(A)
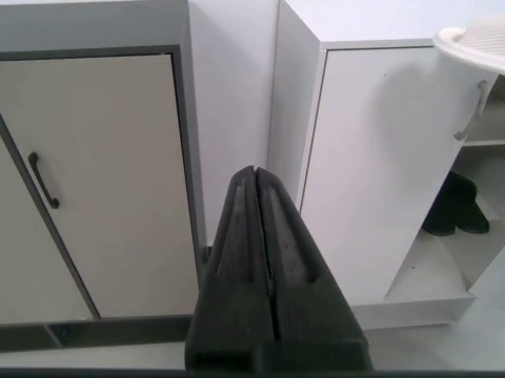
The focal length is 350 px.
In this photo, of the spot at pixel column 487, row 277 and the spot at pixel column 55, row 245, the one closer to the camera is the spot at pixel column 55, row 245.
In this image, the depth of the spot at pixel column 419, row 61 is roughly 410 mm.
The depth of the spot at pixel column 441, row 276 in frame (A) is 840 mm.
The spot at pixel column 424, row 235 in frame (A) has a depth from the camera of 925 mm.
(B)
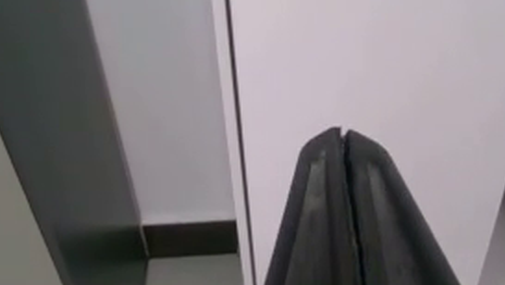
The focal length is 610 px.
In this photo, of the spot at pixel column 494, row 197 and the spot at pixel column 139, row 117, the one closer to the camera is the spot at pixel column 494, row 197.
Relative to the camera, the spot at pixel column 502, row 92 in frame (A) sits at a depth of 714 mm.
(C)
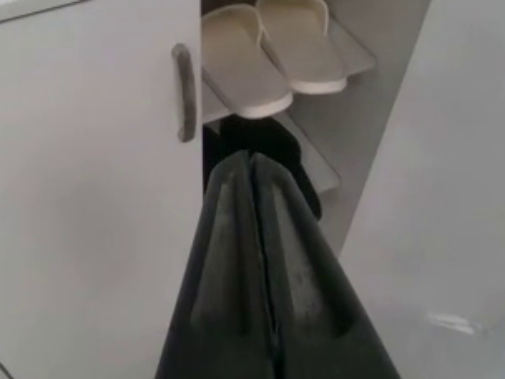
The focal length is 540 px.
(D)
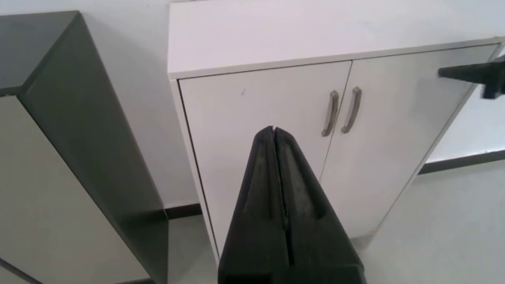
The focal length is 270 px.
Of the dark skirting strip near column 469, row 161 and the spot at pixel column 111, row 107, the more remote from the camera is the dark skirting strip near column 469, row 161.
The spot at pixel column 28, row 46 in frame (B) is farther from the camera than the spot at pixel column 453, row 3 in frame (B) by 109 mm.
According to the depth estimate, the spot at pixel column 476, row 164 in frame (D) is 1083 mm from the camera.
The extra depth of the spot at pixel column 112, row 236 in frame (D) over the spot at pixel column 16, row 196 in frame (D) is 121 mm.
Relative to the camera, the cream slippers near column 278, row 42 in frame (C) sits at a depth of 537 mm.
